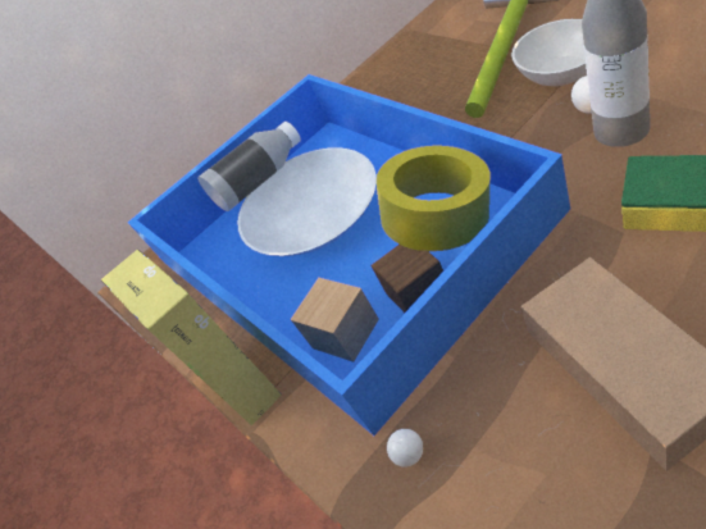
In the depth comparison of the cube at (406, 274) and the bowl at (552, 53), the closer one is the cube.
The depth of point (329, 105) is 84.0 cm.
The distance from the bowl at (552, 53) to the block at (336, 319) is 47.7 cm.
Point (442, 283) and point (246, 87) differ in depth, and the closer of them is point (442, 283).
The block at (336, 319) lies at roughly 57.1 cm from the camera.
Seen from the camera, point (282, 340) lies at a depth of 55.1 cm.
